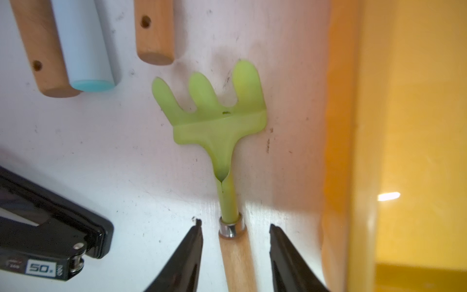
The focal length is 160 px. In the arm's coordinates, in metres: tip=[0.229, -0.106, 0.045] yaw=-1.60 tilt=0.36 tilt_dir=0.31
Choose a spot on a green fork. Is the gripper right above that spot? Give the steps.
Green fork: pixel (213, 127)
Spot straight below the gripper: (238, 211)
Offset right in the picture ≈ -0.018 m
Offset up in the picture ≈ 0.059 m
Picture right, in the arm's axes = (cos(yaw), sin(yaw)) = (cos(-1.60), sin(-1.60)) = (-0.029, -1.000)
Picture up, in the arm's axes = (-sin(yaw), cos(yaw)) = (1.000, -0.029)
Move = offset right * picture right + offset up * picture up = -0.018 * (-0.029, -1.000) + 0.059 * (1.000, -0.029) = (0.060, 0.016) m
Target = tip + move = (0.229, -0.106) + (0.060, 0.016) = (0.289, -0.090) m
Length of the move = sqrt(0.060^2 + 0.016^2) = 0.062 m
Lined up (within 0.02 m)? 0.062 >= 0.02, so no
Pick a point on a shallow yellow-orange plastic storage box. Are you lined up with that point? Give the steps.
Shallow yellow-orange plastic storage box: pixel (394, 242)
Spot straight below the gripper: (238, 211)
Offset right in the picture ≈ 0.115 m
Offset up in the picture ≈ -0.022 m
Picture right, in the arm's axes = (cos(yaw), sin(yaw)) = (cos(-1.60), sin(-1.60)) = (-0.029, -1.000)
Picture up, in the arm's axes = (-sin(yaw), cos(yaw)) = (1.000, -0.029)
Move = offset right * picture right + offset up * picture up = 0.115 * (-0.029, -1.000) + (-0.022) * (1.000, -0.029) = (-0.025, -0.114) m
Target = tip + move = (0.229, -0.106) + (-0.025, -0.114) = (0.204, -0.220) m
Length of the move = sqrt((-0.025)^2 + (-0.114)^2) = 0.117 m
Lined up (within 0.02 m)? 0.117 >= 0.02, so no
